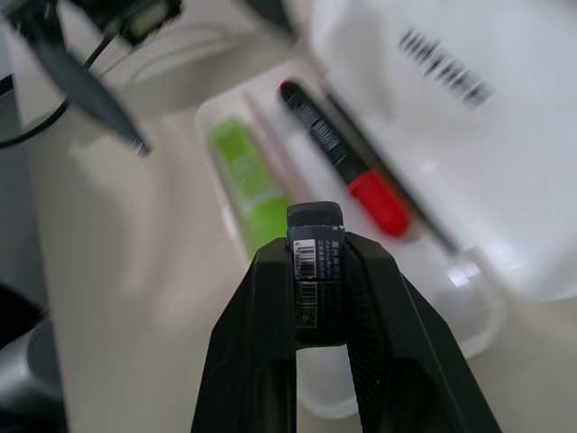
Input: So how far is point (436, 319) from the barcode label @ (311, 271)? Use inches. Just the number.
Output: 1.2
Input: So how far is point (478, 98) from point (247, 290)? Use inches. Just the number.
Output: 5.3
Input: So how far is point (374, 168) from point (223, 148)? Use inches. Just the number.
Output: 3.7
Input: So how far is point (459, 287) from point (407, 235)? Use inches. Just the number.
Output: 1.3
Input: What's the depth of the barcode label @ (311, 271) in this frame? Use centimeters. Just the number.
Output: 8.4
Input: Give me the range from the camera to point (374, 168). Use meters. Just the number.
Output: 0.191
